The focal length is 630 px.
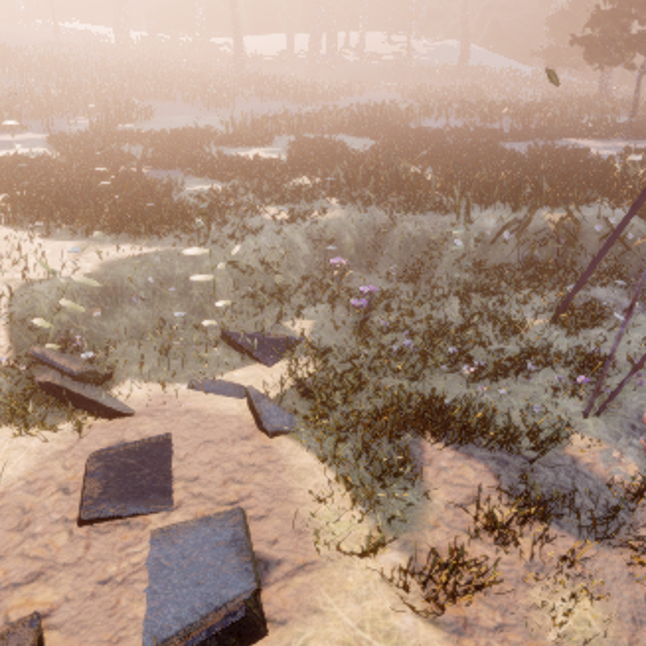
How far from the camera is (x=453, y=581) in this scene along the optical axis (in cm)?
656

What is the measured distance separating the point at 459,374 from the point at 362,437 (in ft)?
7.73

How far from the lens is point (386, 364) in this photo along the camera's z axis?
10.9m

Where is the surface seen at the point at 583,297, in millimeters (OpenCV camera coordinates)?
(5981, -575, 14067)

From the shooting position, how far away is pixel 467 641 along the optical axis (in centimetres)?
591

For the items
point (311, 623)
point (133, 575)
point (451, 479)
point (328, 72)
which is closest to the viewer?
point (311, 623)

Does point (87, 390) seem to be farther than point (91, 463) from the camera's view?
Yes

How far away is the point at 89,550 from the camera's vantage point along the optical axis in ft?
23.4

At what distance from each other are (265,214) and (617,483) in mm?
11319

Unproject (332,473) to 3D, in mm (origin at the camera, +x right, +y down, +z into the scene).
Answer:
(156, 1983, 8305)

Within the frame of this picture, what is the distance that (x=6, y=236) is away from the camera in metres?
13.8

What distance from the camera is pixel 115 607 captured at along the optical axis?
6388 mm

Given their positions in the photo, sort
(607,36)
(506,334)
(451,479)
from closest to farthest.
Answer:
(451,479), (506,334), (607,36)

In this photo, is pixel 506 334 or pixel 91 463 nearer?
pixel 91 463

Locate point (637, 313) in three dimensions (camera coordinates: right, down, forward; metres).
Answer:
(6.80, -0.20, 13.21)

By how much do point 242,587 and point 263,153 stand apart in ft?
71.0

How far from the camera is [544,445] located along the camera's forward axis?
8802 millimetres

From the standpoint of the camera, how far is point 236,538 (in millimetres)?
7102

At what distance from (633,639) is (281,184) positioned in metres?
16.1

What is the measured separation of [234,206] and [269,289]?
3892mm

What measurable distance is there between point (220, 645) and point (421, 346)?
259 inches

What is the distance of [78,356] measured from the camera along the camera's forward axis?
434 inches

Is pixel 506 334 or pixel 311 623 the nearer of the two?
pixel 311 623
